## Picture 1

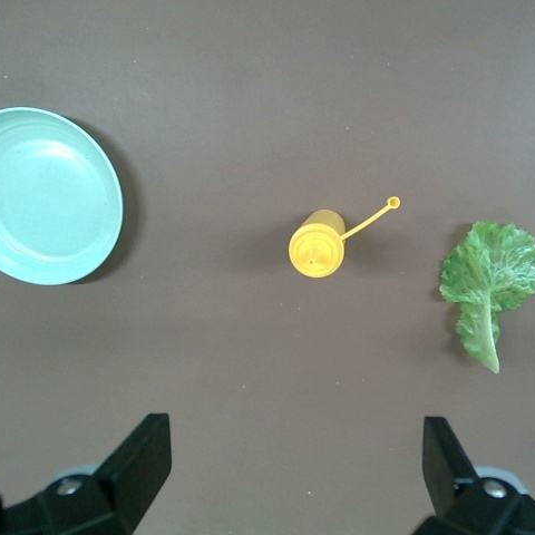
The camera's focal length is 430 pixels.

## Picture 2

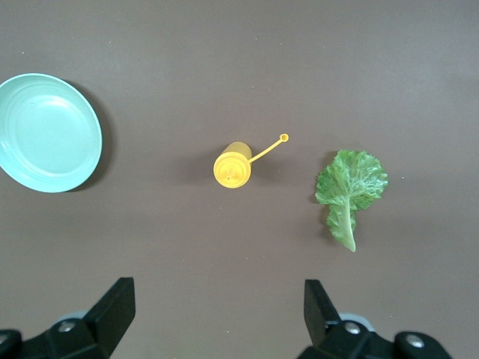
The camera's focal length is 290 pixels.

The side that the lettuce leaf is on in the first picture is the right.
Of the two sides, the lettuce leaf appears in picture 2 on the right.
